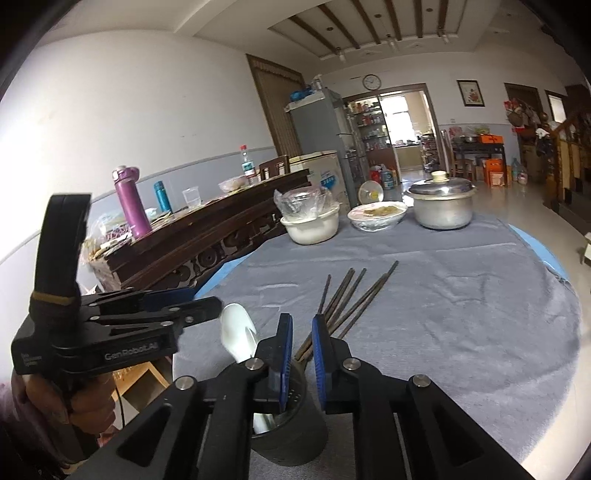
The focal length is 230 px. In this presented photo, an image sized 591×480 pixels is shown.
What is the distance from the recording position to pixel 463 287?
11.93 inches

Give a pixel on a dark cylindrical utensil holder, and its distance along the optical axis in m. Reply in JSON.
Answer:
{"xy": [291, 424], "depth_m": 0.118}

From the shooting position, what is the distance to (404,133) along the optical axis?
389.1 centimetres

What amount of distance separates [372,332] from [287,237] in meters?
0.540

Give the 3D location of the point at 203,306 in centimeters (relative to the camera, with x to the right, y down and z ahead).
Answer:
(-7.6, 3.6, 16.6)

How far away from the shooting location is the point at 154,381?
1.046 meters

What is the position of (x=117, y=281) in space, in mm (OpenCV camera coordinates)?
(-438, 50, 416)

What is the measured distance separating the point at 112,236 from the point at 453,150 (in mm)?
4883

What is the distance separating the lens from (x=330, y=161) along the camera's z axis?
7.764ft

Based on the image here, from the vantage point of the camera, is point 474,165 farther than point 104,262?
Yes

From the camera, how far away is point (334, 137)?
272.2cm

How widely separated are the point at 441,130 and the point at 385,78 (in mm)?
1510

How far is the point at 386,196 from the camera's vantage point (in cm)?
338.0

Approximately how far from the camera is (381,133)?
3.910 metres

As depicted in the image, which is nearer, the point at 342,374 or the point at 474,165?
the point at 342,374

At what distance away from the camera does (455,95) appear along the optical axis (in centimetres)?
266.4

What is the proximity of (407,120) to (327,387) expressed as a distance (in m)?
5.177

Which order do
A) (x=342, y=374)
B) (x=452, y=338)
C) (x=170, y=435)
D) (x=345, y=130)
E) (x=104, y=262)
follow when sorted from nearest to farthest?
(x=170, y=435)
(x=342, y=374)
(x=452, y=338)
(x=104, y=262)
(x=345, y=130)
